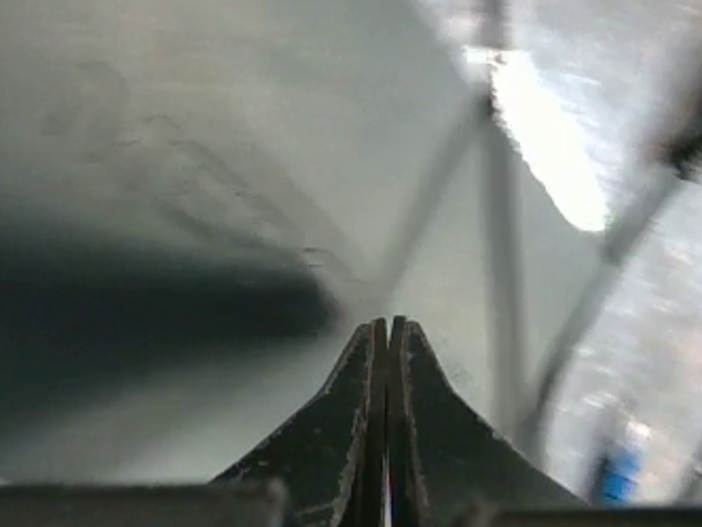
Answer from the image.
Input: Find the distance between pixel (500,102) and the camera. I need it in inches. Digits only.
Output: 7.8
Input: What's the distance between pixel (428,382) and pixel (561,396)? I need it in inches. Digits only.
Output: 6.5
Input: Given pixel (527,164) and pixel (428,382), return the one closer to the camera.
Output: pixel (428,382)
